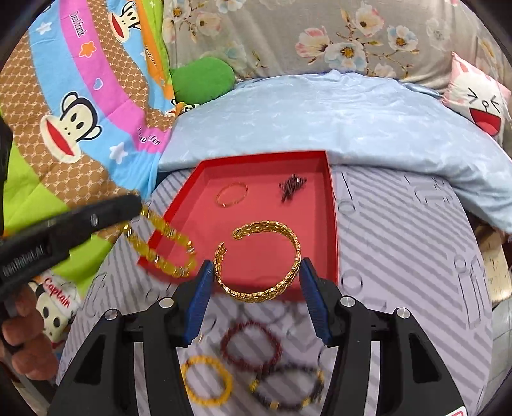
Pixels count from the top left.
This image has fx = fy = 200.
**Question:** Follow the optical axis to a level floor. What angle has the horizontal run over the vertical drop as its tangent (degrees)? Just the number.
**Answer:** 47

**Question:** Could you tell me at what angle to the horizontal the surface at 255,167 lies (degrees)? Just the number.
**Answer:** 84

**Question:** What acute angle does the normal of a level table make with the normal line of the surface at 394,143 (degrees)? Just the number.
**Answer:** 1

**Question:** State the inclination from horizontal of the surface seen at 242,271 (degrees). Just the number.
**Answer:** 5

